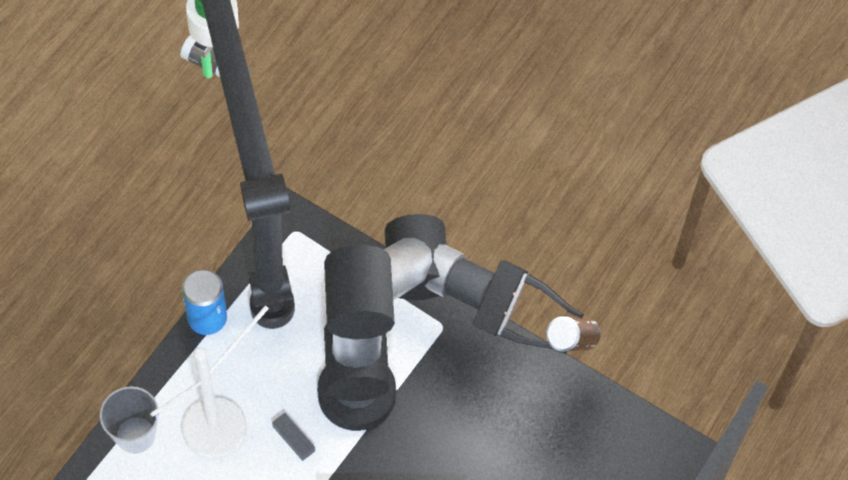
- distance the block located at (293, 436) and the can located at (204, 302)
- ~26 centimeters
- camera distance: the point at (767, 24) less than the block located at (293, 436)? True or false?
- False
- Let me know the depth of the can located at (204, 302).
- ~312 centimeters
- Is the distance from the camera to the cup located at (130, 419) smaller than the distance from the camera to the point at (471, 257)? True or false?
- True
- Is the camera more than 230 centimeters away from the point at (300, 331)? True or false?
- True
